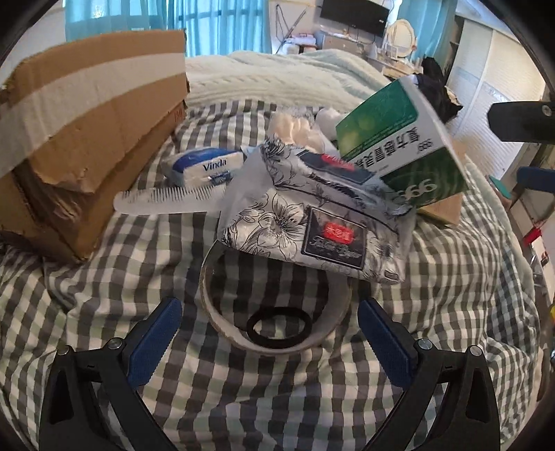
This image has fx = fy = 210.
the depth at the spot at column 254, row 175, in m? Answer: 0.110 m, roughly.
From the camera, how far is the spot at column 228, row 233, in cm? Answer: 9.9 cm.
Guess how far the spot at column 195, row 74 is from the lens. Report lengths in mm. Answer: Approximately 387 mm.
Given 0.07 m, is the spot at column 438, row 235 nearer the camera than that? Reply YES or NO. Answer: NO
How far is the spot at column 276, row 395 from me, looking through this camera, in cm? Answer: Close to 10.4 cm.
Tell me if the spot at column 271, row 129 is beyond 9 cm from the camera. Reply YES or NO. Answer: YES
